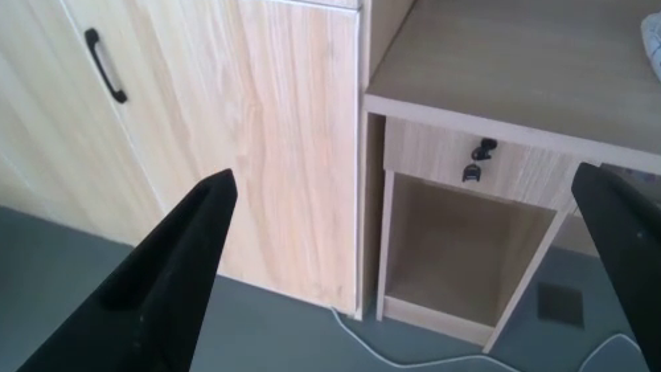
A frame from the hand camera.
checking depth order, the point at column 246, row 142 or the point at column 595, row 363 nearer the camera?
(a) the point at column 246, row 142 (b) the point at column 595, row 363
a

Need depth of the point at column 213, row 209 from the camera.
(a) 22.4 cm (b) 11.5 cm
b

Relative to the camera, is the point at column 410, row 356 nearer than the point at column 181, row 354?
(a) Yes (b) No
b

